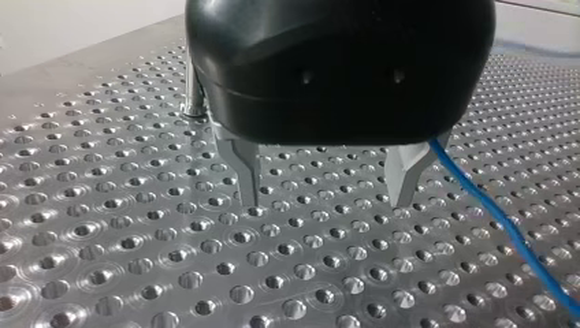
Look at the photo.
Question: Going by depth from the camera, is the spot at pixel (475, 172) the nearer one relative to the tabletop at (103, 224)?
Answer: No

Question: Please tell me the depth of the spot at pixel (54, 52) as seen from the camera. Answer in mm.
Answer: About 342 mm

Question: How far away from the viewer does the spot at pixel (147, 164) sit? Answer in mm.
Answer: About 218 mm

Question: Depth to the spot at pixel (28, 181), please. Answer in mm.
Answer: About 192 mm

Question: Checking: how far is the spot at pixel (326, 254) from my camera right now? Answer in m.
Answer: About 0.179 m

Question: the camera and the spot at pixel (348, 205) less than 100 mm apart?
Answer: No

